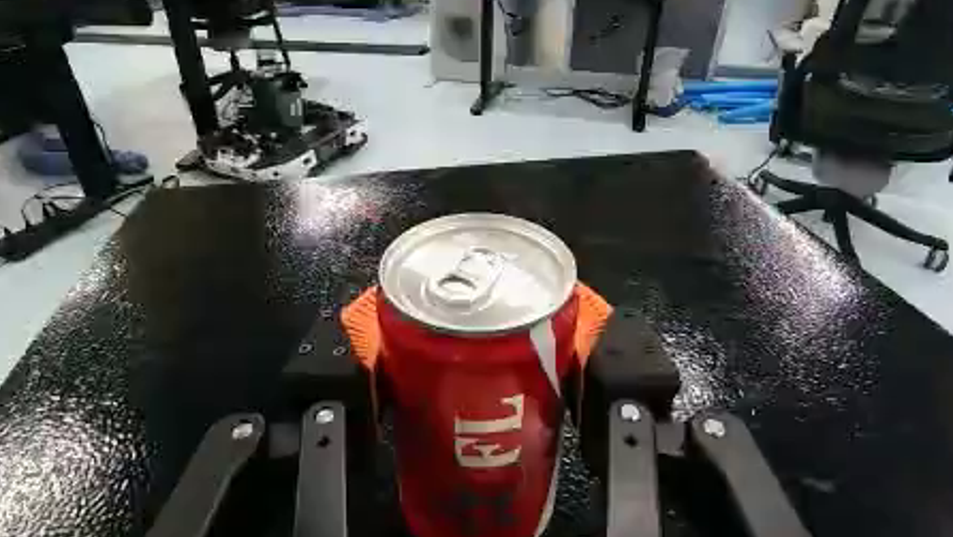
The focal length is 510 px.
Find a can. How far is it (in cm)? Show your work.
Location: (475, 285)
Edge pixels: (387, 390), (560, 390)
Size in the image = 560 - 387 = 173 px
Actual size ≈ 4.8 cm
Depth = focal length * actual size / size in the image = 510 * 4.8 / 173 = 14.2 cm
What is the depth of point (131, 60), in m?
3.78
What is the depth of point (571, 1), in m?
2.91
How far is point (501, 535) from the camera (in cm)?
16.3
